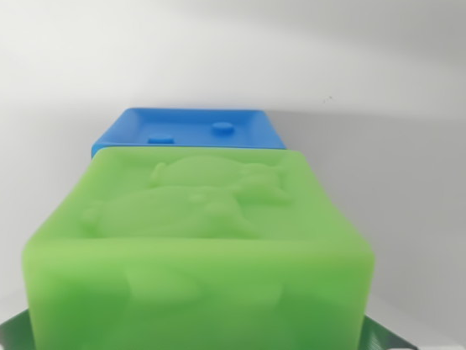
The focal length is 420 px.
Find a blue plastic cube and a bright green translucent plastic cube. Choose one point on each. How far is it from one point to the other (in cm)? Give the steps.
Blue plastic cube: at (142, 126), depth ≈ 14.6 cm
Bright green translucent plastic cube: at (177, 250), depth ≈ 6.8 cm
Offset in the image plane ≈ 3.0 cm
Depth offset = 14.6 − 6.8 = 7.8 cm
Distance = √(offset in the image plane² + depth offset²) = √(3.0² + 7.8²) = 8.4 cm
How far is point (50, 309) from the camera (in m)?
0.071
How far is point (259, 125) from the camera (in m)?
0.148
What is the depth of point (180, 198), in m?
0.082
